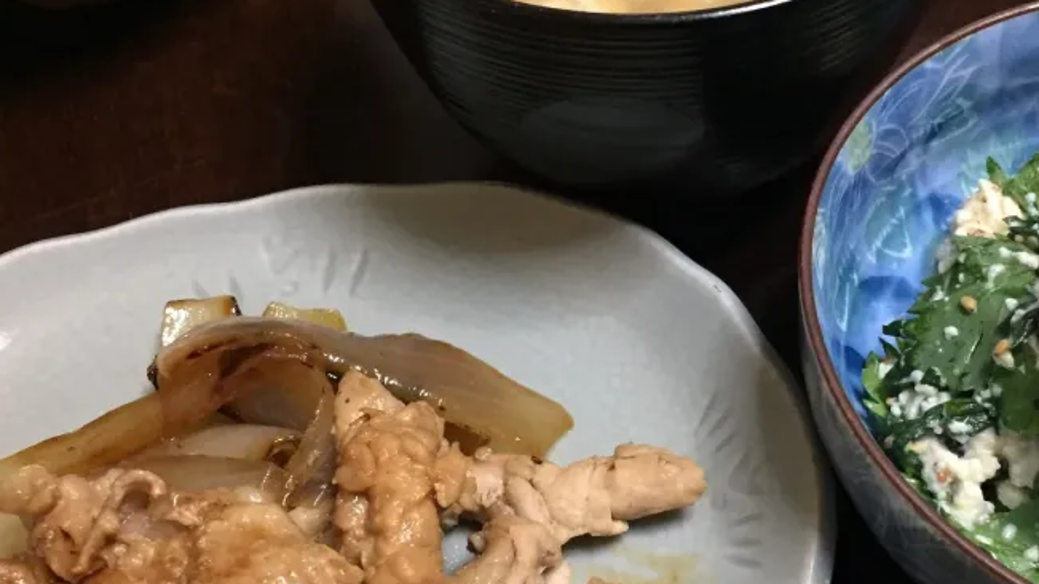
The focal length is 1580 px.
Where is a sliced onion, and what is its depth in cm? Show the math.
Position in the image: (388, 364)
Endpoints: (177, 342), (570, 418)
Size in the image = sqrt((570 - 177)**2 + (418 - 342)**2) = 400 px
Physical size ~ 7.2 cm
Distance from the camera = focal length * physical size / size in the image = 1580 * 7.2 / 400 = 28.4 cm
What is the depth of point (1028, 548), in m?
0.25
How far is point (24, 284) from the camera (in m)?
0.30
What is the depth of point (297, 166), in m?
0.34
